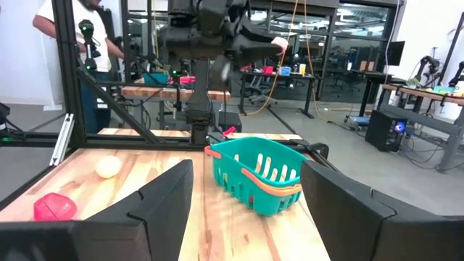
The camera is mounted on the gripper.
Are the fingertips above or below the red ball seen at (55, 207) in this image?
above
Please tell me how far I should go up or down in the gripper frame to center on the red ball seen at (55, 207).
19.9 cm down
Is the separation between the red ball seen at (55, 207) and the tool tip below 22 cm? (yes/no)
no
